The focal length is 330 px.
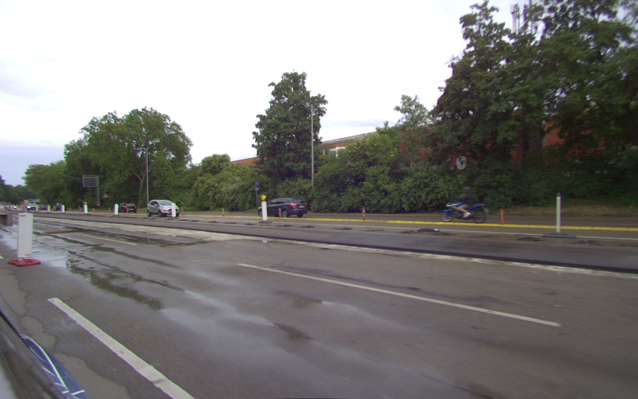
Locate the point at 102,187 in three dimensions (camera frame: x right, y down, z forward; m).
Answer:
(-47.14, -2.36, 74.02)

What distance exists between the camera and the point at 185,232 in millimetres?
16024

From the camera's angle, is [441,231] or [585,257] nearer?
[585,257]

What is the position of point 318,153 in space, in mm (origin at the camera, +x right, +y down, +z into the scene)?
(412, -4382, 33015)

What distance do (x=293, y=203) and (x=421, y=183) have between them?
9.24 metres

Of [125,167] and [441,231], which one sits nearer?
[441,231]

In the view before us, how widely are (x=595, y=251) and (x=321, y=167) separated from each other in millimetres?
26184

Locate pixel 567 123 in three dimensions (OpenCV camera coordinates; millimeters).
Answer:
(17150, -4941, 22428)

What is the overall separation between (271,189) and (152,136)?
32.2 m

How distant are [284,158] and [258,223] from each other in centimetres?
1465

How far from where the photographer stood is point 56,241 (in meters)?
13.3

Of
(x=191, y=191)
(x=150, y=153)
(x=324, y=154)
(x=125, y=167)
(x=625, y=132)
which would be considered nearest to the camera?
(x=625, y=132)

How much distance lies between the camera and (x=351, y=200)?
27.1 metres

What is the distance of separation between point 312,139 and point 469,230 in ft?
78.7

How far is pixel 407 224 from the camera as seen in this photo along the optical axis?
53.1ft

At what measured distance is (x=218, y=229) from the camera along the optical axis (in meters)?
15.9

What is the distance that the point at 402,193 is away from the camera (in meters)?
24.8

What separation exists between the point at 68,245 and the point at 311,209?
1491 centimetres

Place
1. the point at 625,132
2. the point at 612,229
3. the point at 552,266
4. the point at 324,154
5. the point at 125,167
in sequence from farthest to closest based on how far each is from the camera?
the point at 125,167
the point at 324,154
the point at 625,132
the point at 612,229
the point at 552,266

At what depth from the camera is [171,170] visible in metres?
59.3

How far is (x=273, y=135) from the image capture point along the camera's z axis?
107ft

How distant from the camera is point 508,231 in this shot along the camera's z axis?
12.2 meters

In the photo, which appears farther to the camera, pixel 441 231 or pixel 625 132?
pixel 625 132
